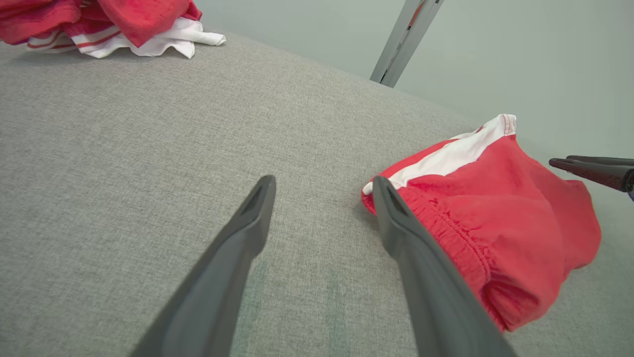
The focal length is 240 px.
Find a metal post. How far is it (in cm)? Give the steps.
Position in the image: (406, 40)
Edge pixels: (391, 30), (417, 46)
Span in the image = √((417 − 391)² + (46 − 30)²) = 31 px
Real span ≈ 7.9 cm
Depth = focal length × real span ÷ span in the image = 240 × 7.9 ÷ 31 = 61.2 cm
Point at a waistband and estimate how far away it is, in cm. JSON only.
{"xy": [446, 232], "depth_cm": 15.1}
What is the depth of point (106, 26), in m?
0.234
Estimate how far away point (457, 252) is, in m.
0.145
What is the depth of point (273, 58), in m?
0.333
